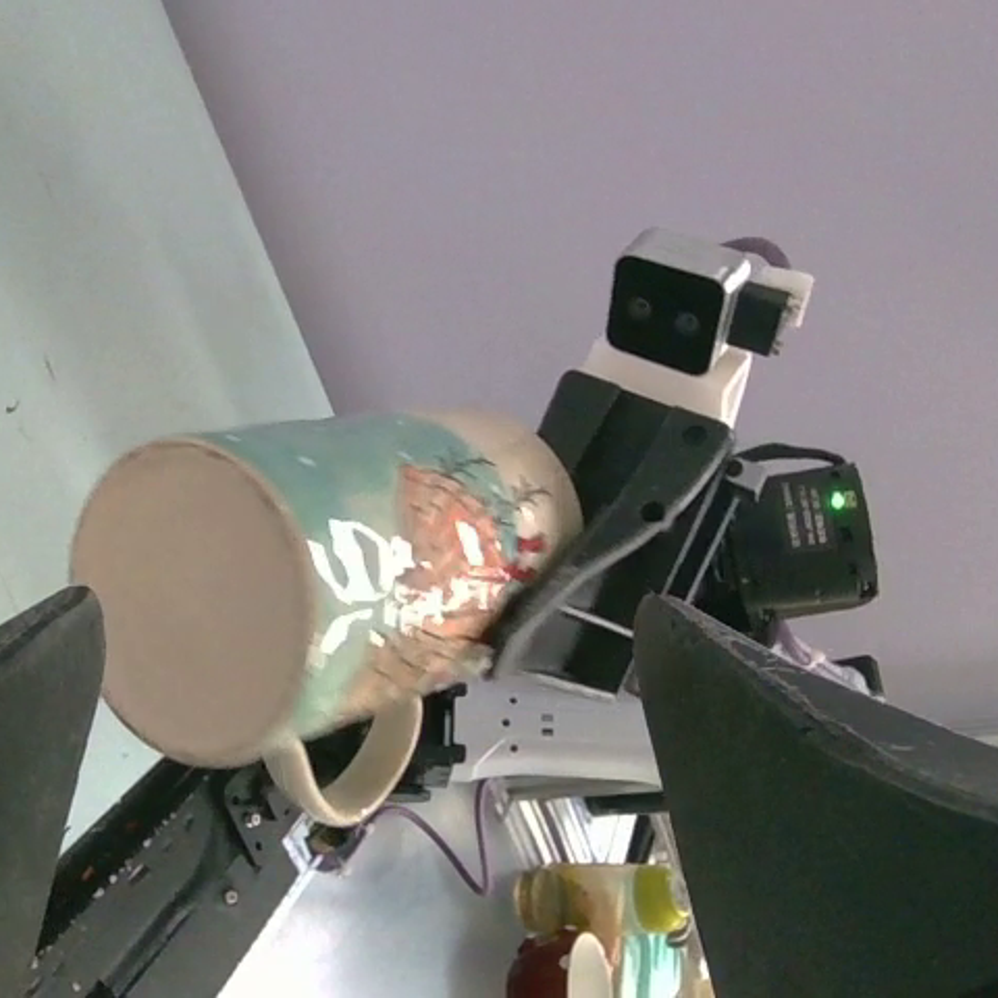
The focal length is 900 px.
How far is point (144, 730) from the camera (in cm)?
20.5
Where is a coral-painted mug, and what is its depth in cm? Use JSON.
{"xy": [306, 556], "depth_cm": 18.6}
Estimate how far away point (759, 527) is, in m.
0.36
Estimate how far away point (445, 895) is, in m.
0.86
